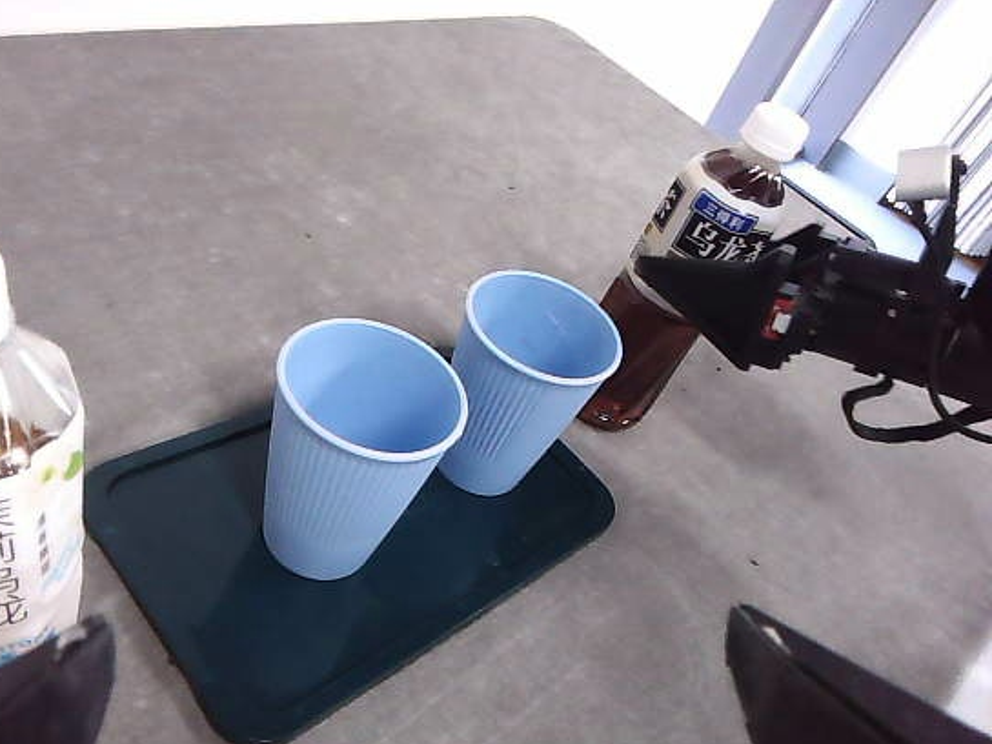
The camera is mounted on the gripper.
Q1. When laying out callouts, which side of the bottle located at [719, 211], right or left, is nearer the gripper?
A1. Left

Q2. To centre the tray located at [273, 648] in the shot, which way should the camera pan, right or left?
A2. Left

